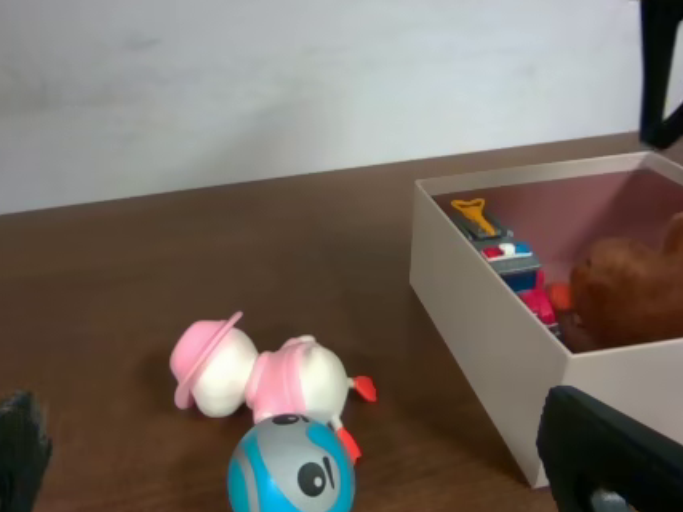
**Euclidean distance, fingertips → the pink toy at (290, 381)? A rough figure will do. Say it as you would aloud.**
one hundred ninety-five millimetres

**What is the blue-and-grey ball toy at (290, 466)'s position relative to the fingertips, in the tool frame? A rough figure will do. Say it as you would aloud.**
three millimetres left, one hundred thirteen millimetres down, eighty-three millimetres forward

